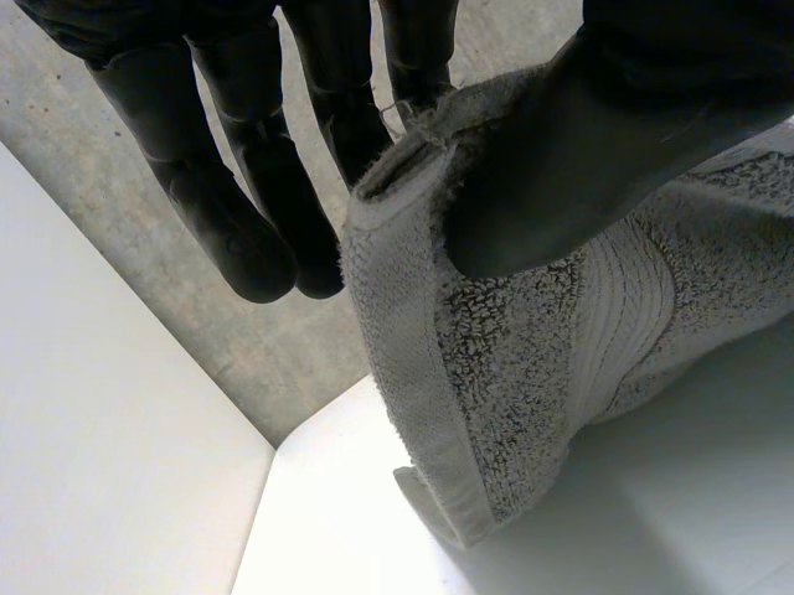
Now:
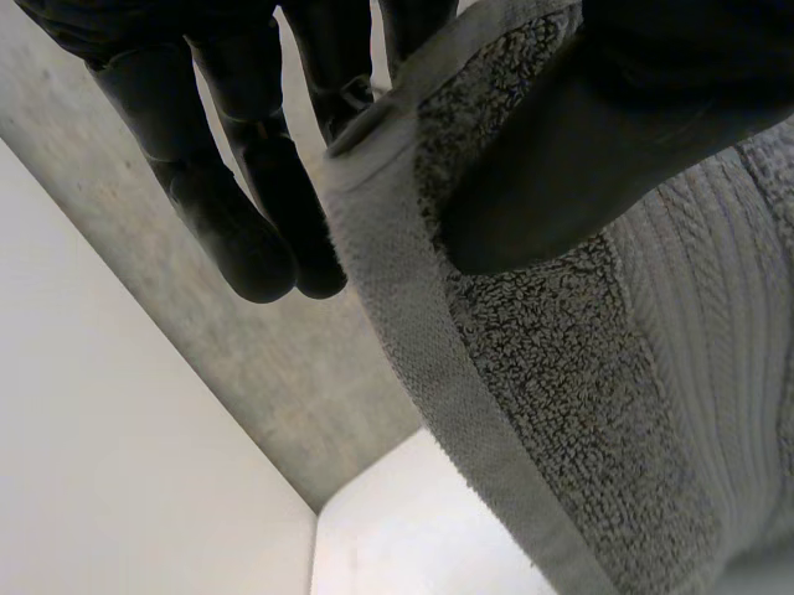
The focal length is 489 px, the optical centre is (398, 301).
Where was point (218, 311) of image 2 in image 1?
[167, 240]
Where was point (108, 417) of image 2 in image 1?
[23, 338]
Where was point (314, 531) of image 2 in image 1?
[270, 462]
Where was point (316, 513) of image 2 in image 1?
[275, 448]
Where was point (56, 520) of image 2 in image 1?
out of view
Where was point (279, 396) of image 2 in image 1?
[234, 329]
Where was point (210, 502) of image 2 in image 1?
[143, 430]
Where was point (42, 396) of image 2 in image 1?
out of view
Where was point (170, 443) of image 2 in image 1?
[101, 369]
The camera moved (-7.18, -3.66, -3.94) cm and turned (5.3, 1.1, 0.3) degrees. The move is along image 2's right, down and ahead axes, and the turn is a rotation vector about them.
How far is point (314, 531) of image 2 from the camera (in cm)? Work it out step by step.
In image 1: (270, 462)
Lens distortion: small
Corrected for the turn = (270, 462) rotated by (-5.3, -1.1, -0.3) degrees = (256, 516)
Parallax in x = 256 - 314 = -58 px
Pixels from centre = 256 - 398 = -142 px
Depth = (focal length * move right - pixels from centre * move ahead) / parallax = (489 * (-7.18) - (-142) * (-3.94)) / (-58) = (-3511.02 - 559.48) / (-58) = -4070.5 / (-58) = 70.2 cm
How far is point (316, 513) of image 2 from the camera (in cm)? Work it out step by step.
In image 1: (275, 448)
Lens distortion: small
Corrected for the turn = (275, 448) rotated by (-5.3, -1.1, -0.3) degrees = (262, 500)
Parallax in x = 262 - 316 = -54 px
Pixels from centre = 262 - 398 = -136 px
Depth = (focal length * move right - pixels from centre * move ahead) / parallax = (489 * (-7.18) - (-136) * (-3.94)) / (-54) = (-3511.02 - 535.84) / (-54) = -4046.86 / (-54) = 74.9 cm
